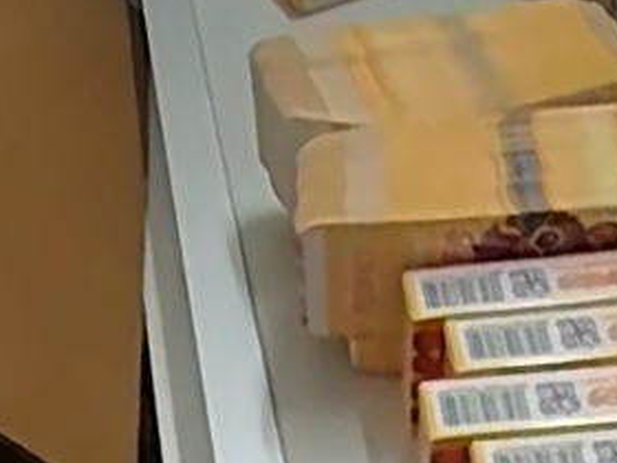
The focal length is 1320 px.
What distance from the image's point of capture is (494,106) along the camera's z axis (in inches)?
18.06

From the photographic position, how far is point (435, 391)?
1.294 ft

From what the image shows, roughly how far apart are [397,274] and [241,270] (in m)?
0.114

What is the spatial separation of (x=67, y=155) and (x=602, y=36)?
0.773 feet

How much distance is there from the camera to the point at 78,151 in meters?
0.590

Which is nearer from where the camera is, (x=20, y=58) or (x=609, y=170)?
(x=609, y=170)

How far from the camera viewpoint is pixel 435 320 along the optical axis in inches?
16.47

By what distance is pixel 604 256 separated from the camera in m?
0.434

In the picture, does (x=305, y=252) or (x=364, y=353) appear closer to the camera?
(x=305, y=252)

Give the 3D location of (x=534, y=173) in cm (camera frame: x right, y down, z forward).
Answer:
(7.4, -1.9, 43.7)

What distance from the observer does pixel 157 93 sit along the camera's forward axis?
64.4 cm

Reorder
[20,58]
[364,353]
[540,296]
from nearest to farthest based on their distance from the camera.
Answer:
[540,296], [364,353], [20,58]

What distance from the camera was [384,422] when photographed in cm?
48.0

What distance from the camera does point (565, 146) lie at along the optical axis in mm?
444

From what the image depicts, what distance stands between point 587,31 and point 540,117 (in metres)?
0.053

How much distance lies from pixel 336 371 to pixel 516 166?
0.105 metres

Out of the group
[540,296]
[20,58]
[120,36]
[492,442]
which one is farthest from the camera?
[120,36]

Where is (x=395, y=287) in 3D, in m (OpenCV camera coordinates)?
(0.029, 0.019, 0.441)

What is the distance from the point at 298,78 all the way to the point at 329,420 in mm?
123

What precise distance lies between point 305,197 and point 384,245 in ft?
0.106

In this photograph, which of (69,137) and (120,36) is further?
(120,36)

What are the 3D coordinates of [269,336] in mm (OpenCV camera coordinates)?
(-15, 39, 495)

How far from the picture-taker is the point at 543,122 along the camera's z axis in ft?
1.489
